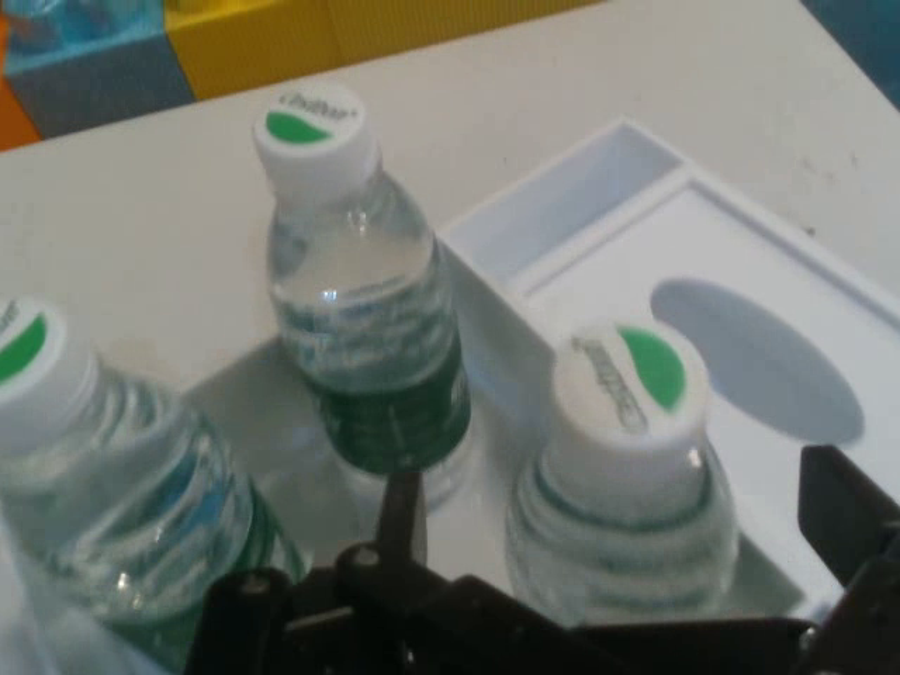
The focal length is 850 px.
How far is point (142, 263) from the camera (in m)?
0.48
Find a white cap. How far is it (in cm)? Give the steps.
Location: (317, 146)
Opposite edges: (296, 87), (336, 200)
Span in the image = sqrt((336 - 296)^2 + (200 - 87)^2) = 120 px
Actual span: about 3.4 cm
Depth = focal length * actual span / span in the image = 850 * 3.4 / 120 = 24.1 cm
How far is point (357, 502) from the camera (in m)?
0.36
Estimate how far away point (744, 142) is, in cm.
47.9
